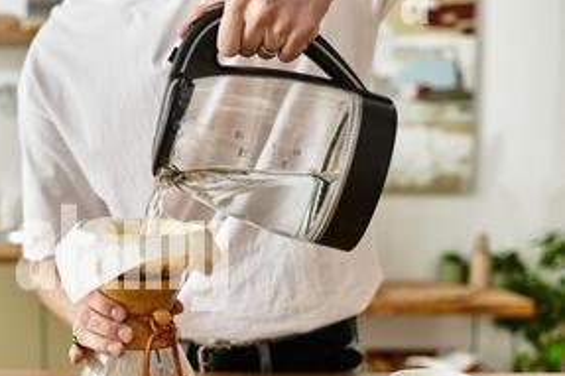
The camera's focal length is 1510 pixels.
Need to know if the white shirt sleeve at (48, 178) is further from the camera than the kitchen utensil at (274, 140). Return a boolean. true
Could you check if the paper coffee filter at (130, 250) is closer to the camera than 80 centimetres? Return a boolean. false
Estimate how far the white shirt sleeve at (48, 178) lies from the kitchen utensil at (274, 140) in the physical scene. ~45.9 centimetres
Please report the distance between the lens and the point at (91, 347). ~157.3 centimetres
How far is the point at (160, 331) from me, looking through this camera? ~155.1 centimetres
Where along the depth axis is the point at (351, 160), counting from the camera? ~149.4 centimetres
